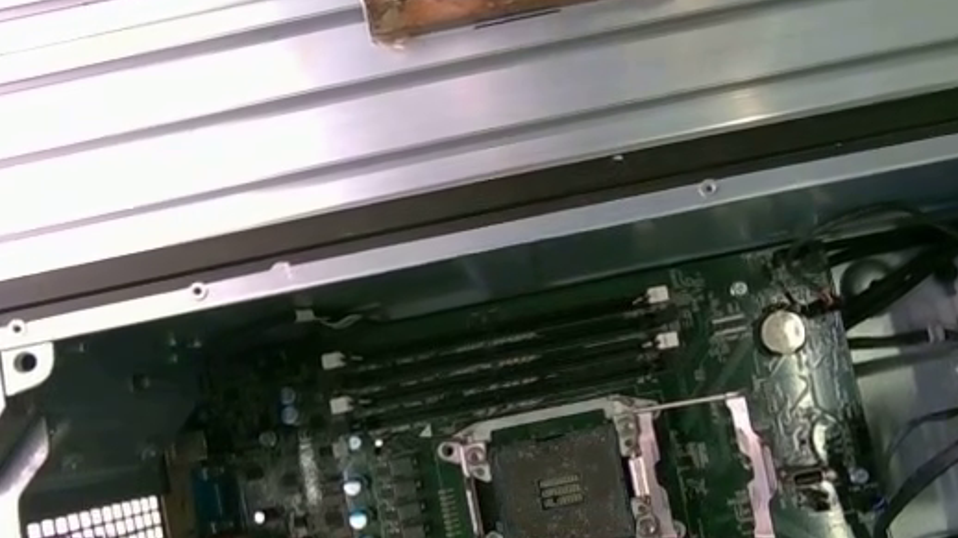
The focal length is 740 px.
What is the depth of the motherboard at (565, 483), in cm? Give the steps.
Real span ≈ 30.8 cm
Edge pixels: (193, 483), (873, 483)
Span in pixels = 873 - 193 = 680 px
Depth = focal length × real span / span in pixels = 740 × 30.8 / 680 = 33.5 cm
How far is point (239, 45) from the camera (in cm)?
37.0
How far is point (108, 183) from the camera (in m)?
0.364
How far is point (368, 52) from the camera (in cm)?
37.1
